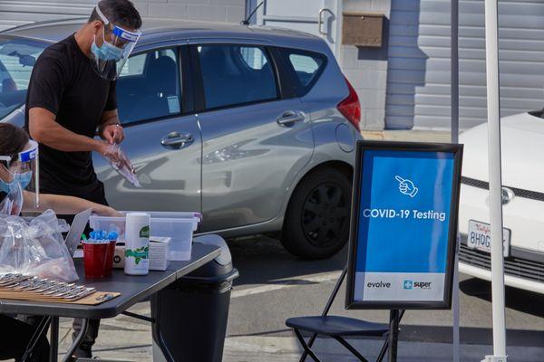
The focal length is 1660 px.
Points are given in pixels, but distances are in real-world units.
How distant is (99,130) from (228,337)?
2.00 meters

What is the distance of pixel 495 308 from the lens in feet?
20.4

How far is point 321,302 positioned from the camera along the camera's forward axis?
34.9 feet

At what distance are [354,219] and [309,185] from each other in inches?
214

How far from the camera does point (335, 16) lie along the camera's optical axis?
73.3 feet

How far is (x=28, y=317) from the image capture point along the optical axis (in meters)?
6.89

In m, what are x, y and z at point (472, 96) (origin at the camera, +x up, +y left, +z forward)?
(1.17, -2.77, 22.90)

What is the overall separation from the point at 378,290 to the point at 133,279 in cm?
123

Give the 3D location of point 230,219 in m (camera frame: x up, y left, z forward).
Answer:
(-0.26, 0.28, 11.12)

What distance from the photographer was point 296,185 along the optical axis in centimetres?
1171

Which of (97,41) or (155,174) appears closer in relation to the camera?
(97,41)

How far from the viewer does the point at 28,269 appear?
5.39 meters

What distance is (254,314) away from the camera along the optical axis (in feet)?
33.1

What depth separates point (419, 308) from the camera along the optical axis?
21.3 feet

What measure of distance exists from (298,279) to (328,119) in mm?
1231

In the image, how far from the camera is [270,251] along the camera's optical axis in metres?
12.9

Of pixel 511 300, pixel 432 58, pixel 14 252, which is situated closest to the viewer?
pixel 14 252

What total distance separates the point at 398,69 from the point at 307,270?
10.7 m

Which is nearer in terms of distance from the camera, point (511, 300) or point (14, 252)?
point (14, 252)

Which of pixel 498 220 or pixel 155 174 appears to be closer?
pixel 498 220

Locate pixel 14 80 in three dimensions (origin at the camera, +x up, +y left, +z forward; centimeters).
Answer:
(62, 157, 1013)

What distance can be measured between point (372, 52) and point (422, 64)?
2.70ft

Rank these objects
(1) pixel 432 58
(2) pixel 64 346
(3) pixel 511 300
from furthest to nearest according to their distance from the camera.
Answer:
(1) pixel 432 58, (3) pixel 511 300, (2) pixel 64 346
